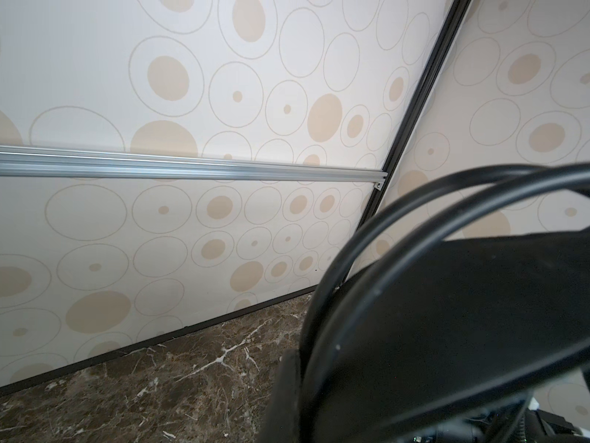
Operator: If you measured straight from point (541, 160) to point (530, 137) with a ruler, what would you get (millimetres)? A rough figure will do.
Robot: It comes to 55 millimetres.
Operator: If you measured straight from point (284, 49) to point (201, 186) with a ruler, what would you get (millimetres)? A rough figure will do.
Robot: It comes to 294 millimetres.
Operator: If you measured straight from point (93, 418) to point (572, 60) with a ruler, what would you get (millimetres)? A rough figure will do.
Robot: It comes to 1141 millimetres.
